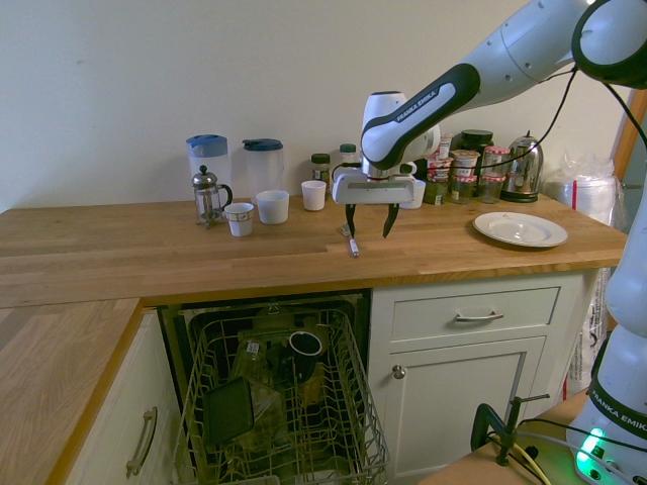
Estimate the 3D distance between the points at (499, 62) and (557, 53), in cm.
7.6
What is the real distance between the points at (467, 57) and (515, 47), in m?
0.075
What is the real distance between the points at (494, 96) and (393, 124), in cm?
17.0
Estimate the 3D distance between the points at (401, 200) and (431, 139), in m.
0.198
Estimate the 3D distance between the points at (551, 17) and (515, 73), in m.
0.082
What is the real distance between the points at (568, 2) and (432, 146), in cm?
32.4
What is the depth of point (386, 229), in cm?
101.8
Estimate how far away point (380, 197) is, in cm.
96.2
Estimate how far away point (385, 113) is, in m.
0.844
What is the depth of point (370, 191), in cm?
95.2
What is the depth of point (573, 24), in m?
0.542
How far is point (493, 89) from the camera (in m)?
0.636
